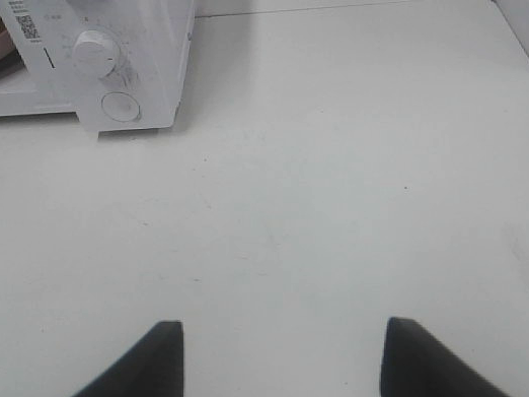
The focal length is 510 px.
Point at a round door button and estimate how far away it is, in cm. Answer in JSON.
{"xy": [96, 53], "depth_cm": 43.5}
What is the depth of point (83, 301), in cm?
41.7
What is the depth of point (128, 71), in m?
0.469
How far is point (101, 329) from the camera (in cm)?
39.9
